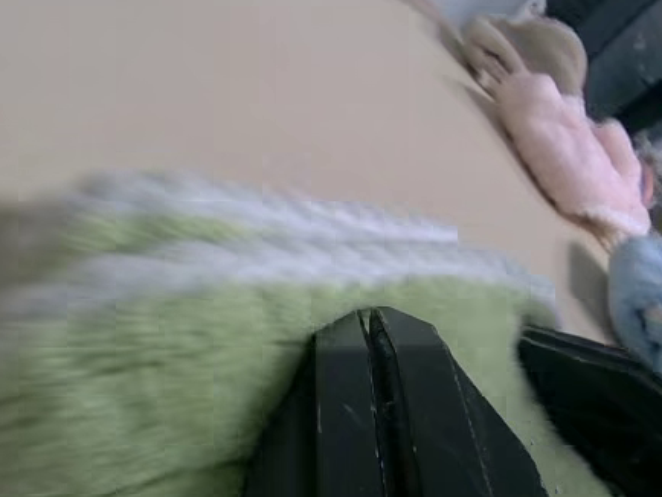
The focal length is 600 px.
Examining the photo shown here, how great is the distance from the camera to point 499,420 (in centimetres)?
6.9

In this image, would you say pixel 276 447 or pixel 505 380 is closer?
pixel 276 447

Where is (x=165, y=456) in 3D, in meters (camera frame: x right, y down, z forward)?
(-0.018, 0.023, 0.065)

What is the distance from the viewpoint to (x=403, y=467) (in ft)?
0.204

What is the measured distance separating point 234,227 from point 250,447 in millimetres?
37

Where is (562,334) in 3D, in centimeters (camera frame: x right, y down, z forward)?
(5.9, 2.2, 15.6)

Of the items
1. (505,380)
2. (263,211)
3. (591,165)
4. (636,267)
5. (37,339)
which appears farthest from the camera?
(591,165)

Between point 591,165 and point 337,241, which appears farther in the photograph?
point 591,165

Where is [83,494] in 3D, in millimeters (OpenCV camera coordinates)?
(-26, 25, 60)

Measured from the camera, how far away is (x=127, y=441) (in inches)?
2.50

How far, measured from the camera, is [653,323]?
0.319 m

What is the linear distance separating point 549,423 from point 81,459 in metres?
0.119

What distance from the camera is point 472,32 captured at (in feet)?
1.914

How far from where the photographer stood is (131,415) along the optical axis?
0.213ft

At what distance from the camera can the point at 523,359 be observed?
0.149 metres

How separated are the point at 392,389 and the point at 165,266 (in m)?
0.033

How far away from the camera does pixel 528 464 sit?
65mm

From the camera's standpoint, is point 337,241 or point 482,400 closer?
point 482,400

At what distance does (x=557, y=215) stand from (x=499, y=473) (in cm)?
40.8

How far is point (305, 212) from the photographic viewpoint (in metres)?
0.114

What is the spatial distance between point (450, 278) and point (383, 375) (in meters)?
0.064

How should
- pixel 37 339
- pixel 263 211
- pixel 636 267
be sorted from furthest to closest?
pixel 636 267
pixel 263 211
pixel 37 339

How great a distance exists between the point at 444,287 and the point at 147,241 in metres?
0.070
